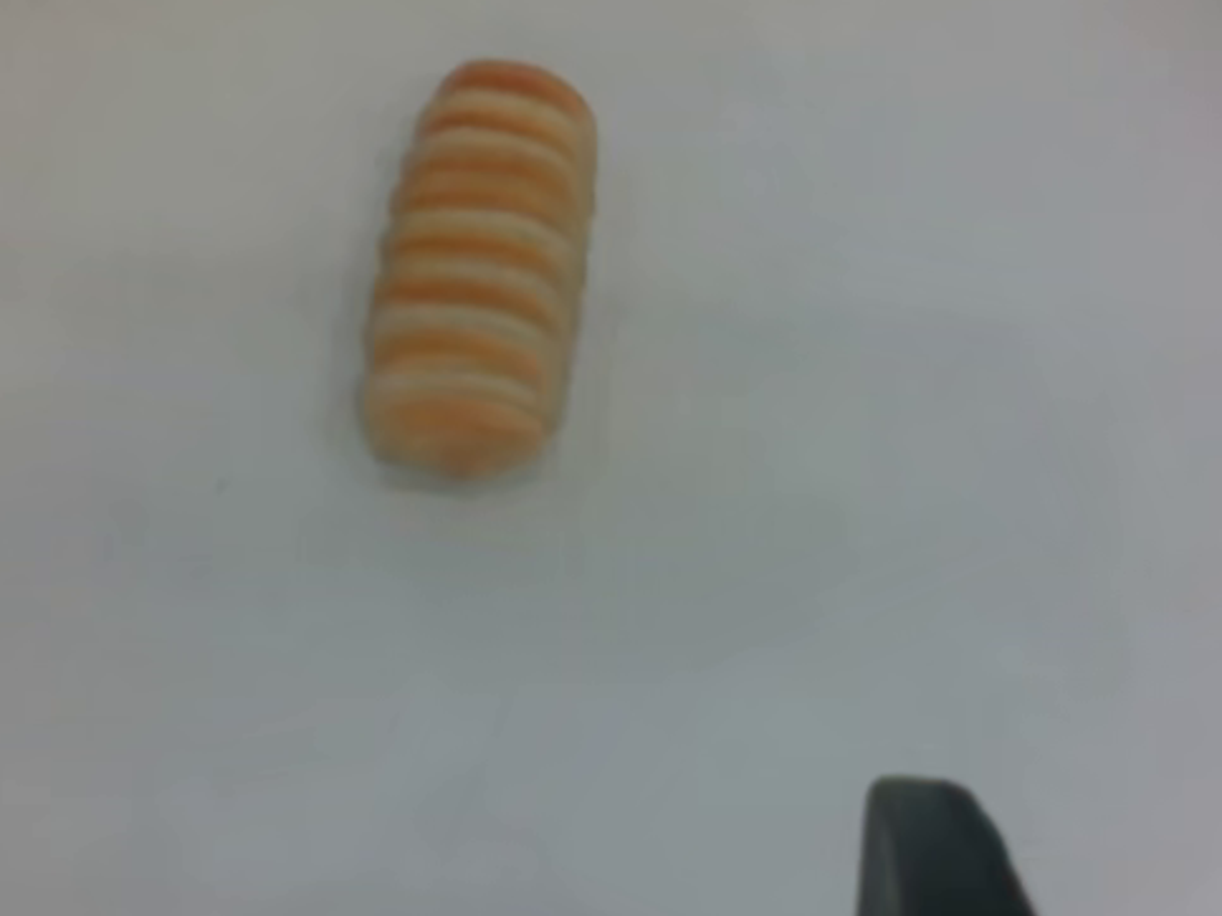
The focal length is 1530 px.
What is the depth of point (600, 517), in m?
0.468
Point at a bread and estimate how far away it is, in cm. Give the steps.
Pixel: (481, 256)
Edge pixels: (383, 253), (580, 286)
Apparent span = √((580 − 383)² + (286 − 253)²) = 200 px
Real span ≈ 6.1 cm
Distance from the camera = focal length × real span / apparent span = 1530 × 6.1 / 200 = 46.7 cm
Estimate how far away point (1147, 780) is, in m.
0.448
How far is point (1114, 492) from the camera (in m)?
0.489
